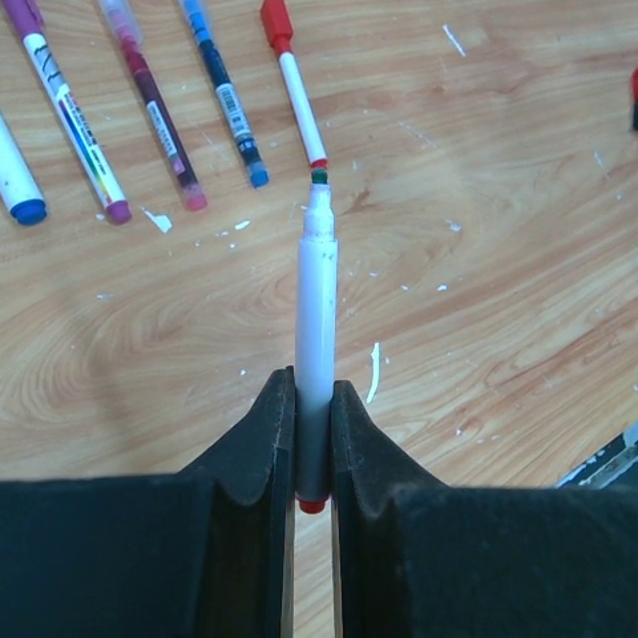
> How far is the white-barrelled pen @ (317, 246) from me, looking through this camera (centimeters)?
11.3 cm
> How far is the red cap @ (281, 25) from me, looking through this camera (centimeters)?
29.8 cm
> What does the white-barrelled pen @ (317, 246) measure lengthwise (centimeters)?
7.7 cm
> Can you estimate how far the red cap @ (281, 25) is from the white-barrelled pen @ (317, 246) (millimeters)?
243 mm
